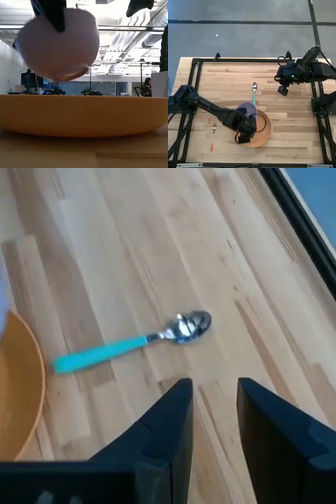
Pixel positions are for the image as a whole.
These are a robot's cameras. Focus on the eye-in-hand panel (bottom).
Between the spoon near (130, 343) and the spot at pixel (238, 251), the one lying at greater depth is the spot at pixel (238, 251).
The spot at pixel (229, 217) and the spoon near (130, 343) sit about 0.25 m from each other.
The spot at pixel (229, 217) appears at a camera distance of 0.50 m.
